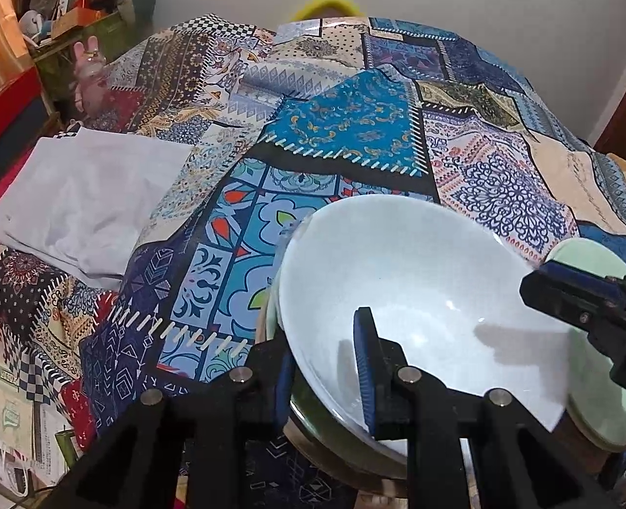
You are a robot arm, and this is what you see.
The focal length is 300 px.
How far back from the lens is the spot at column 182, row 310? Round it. 18 centimeters
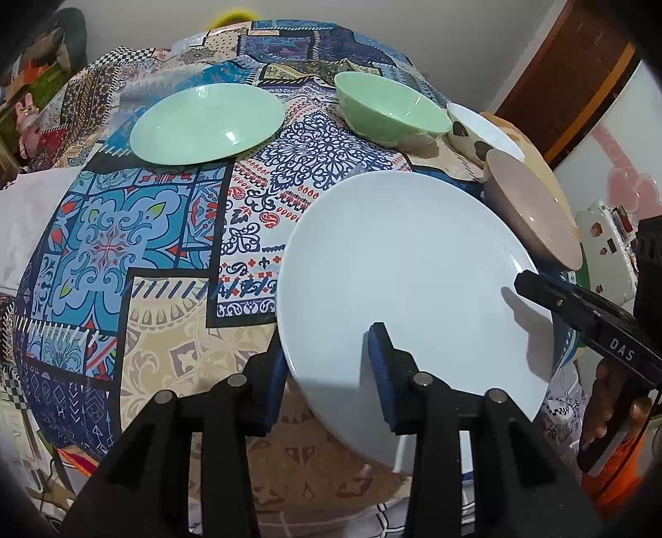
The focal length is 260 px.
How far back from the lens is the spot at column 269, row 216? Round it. 18 centimeters
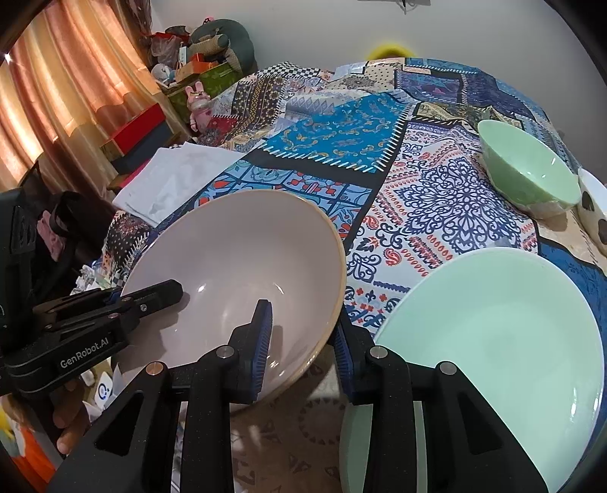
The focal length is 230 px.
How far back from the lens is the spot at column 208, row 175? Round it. 53 centimeters
